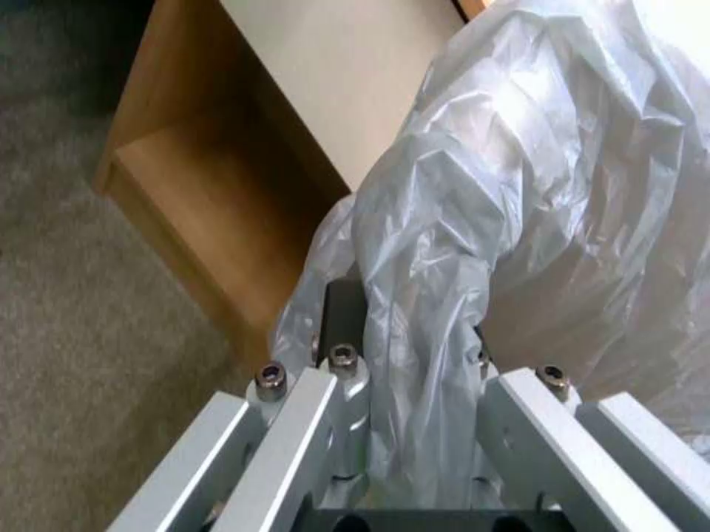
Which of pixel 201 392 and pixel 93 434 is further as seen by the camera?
pixel 201 392

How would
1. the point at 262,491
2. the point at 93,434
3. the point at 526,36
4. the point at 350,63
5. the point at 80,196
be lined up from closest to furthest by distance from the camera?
the point at 262,491
the point at 526,36
the point at 350,63
the point at 93,434
the point at 80,196

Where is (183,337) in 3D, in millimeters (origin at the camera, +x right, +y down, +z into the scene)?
(-223, 69, 459)

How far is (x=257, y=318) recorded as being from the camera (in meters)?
0.47

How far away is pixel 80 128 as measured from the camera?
469 millimetres

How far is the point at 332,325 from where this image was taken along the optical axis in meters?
0.11

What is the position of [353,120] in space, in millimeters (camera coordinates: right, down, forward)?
(-3, -95, 314)

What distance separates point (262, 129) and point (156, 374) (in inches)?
14.28

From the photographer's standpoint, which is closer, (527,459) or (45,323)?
(527,459)

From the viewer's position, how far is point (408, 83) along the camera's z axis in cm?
28.7

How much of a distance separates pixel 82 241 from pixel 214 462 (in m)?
0.46

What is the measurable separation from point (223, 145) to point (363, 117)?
0.33 metres

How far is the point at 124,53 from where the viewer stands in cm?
55.9

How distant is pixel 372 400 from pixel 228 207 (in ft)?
1.52

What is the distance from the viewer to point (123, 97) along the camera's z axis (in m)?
0.39

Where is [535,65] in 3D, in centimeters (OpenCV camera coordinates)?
(5.7, -4.8, 11.5)

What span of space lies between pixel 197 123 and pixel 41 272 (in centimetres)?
24.6

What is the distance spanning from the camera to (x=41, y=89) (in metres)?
0.45

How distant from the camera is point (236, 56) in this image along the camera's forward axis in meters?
0.53

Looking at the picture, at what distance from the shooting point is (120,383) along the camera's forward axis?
0.40 meters

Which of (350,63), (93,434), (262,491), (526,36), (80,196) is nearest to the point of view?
(262,491)

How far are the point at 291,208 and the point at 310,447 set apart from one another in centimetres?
55.8
